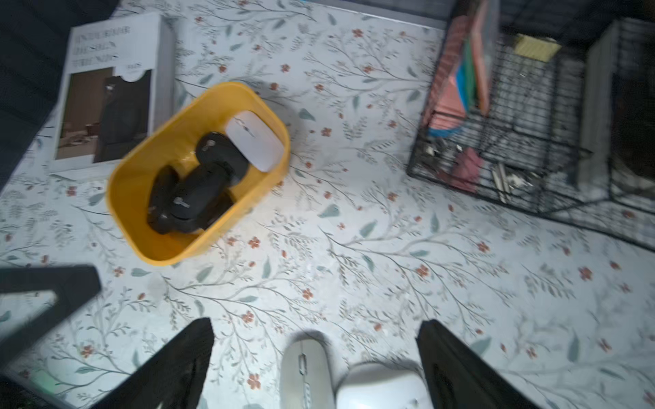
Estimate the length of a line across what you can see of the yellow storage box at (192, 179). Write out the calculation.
Real size ≈ 25.1 cm
Endpoints: (125, 237), (273, 111)
Apparent size = √((273 - 125)² + (237 - 111)²) = 194 px
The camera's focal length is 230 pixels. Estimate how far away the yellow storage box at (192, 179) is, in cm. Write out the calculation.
Depth = focal length × real size / apparent size = 230 × 25.1 / 194 = 29.8 cm
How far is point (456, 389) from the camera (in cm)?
7.1
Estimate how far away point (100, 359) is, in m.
0.323
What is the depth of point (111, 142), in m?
0.359
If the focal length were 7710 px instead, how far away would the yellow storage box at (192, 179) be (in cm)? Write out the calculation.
Depth = focal length × real size / apparent size = 7710 × 25.1 / 194 = 997.5 cm
